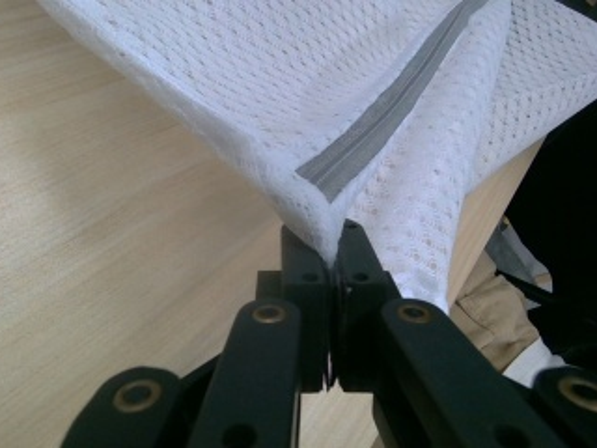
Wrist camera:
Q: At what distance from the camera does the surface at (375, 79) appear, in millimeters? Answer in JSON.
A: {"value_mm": 204}
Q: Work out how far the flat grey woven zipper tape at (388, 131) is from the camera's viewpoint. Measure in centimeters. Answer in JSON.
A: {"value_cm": 18.2}
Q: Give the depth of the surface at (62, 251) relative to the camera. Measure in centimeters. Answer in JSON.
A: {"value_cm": 12.8}
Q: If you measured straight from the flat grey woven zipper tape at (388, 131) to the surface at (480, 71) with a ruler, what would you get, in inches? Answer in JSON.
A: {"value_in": 2.8}
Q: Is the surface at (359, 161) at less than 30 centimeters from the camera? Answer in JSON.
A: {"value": true}
